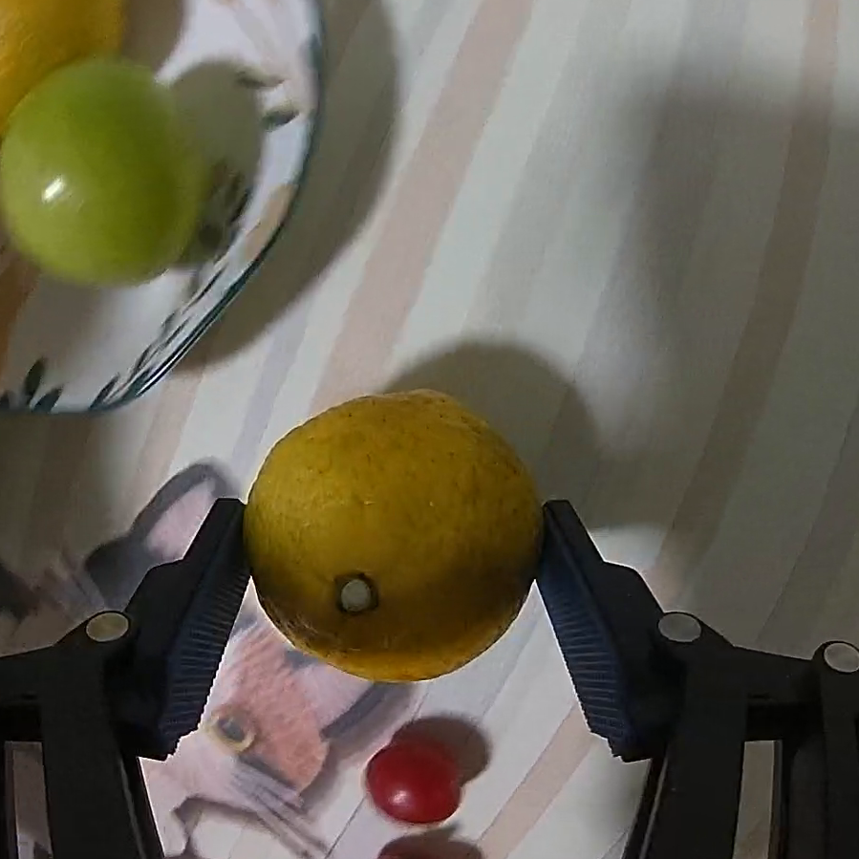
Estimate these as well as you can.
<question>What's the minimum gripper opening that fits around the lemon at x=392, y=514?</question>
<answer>Best guess: 5.2 cm.</answer>
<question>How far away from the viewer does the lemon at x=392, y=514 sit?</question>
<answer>The depth is 9.0 cm.</answer>
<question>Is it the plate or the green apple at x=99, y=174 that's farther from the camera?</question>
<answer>The plate is the more distant one.</answer>
